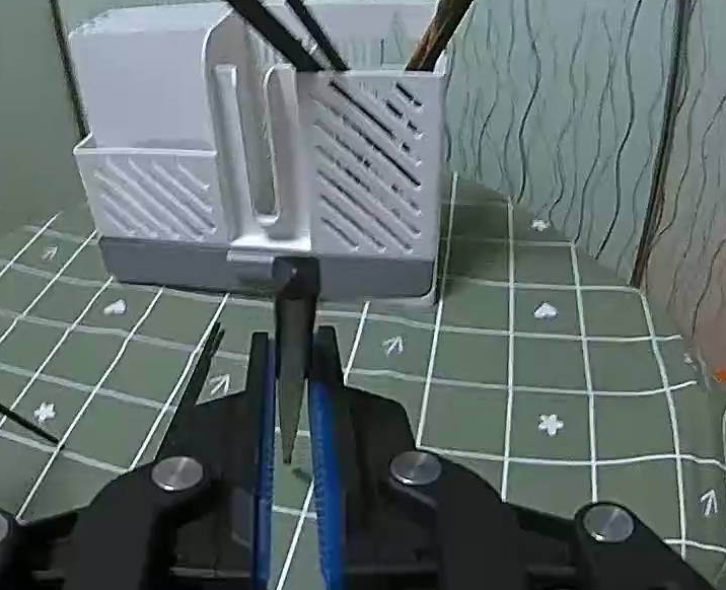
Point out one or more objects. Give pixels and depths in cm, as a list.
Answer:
- white utensil holder (262,144): 36.2 cm
- brown chopstick (206,362): 37.5 cm

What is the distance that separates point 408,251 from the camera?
0.389m

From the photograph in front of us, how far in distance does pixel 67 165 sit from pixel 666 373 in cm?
97.8

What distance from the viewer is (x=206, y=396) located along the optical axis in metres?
0.357

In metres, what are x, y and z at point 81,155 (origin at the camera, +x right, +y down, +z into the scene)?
(-0.183, -0.088, 0.371)

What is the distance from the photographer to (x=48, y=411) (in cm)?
34.0

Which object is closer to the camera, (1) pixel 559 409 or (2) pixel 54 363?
(1) pixel 559 409

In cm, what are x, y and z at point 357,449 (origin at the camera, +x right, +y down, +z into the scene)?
(0.0, 2.4, 9.3)

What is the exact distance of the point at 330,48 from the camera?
305 mm

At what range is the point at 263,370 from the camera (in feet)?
0.362

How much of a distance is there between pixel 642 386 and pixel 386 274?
0.583 feet

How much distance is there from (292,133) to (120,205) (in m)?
0.135

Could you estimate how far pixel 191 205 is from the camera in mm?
386

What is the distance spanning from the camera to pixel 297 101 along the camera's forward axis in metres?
0.339

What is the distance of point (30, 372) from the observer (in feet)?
1.200

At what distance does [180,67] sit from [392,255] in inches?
6.94

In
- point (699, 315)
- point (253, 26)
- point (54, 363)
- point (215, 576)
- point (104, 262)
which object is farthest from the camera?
point (699, 315)

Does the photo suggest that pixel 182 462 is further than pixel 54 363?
No
